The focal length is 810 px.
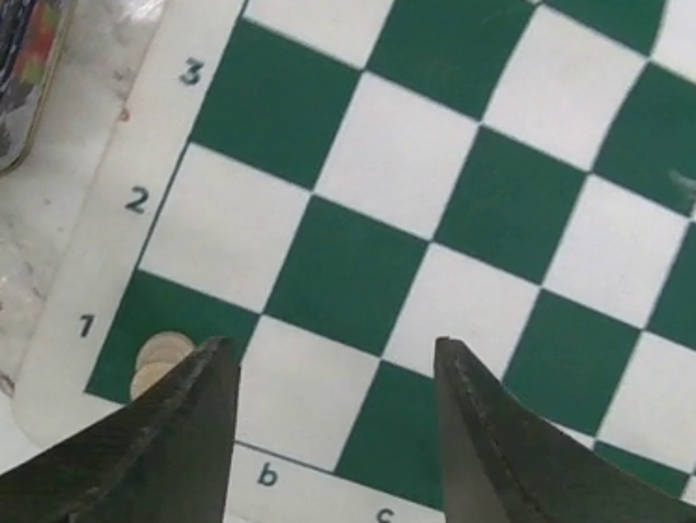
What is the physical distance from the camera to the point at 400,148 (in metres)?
0.23

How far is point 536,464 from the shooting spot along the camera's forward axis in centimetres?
8.7

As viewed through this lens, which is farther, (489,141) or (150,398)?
(489,141)

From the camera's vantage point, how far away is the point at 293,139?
22.4 centimetres

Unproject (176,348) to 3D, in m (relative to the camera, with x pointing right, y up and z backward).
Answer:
(-0.046, -0.023, -0.220)

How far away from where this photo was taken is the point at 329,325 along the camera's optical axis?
0.23 m

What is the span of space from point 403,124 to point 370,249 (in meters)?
0.04

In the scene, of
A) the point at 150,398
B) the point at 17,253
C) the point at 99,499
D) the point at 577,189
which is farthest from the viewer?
the point at 577,189

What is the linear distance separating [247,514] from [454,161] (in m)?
0.12

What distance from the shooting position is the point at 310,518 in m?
0.24

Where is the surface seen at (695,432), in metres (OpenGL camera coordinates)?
(0.111, -0.055, -0.255)

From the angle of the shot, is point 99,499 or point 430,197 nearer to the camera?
point 99,499

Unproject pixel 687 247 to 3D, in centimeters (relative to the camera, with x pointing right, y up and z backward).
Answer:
(10.5, 0.4, -24.7)

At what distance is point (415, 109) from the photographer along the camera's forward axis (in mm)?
228

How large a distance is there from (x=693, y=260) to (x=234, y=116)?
0.479 ft

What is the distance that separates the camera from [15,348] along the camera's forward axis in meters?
0.22

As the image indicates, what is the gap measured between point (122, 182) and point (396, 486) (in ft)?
0.39

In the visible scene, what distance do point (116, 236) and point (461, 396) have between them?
137 mm

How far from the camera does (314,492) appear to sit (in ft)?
0.78

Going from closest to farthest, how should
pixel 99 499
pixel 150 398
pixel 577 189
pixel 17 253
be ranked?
pixel 99 499 → pixel 150 398 → pixel 17 253 → pixel 577 189

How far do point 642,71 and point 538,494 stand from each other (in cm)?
19.0

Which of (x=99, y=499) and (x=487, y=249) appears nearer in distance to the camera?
(x=99, y=499)

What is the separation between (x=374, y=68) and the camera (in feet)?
0.74
